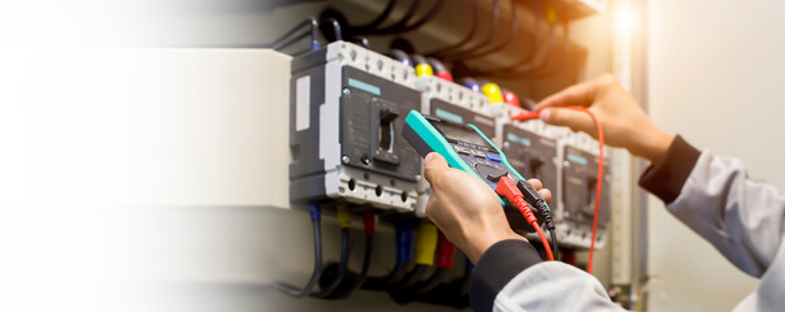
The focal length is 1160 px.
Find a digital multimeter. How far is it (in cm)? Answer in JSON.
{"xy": [465, 155], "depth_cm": 107.0}
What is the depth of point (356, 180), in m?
1.193
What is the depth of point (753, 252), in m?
1.381
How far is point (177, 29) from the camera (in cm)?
128.4
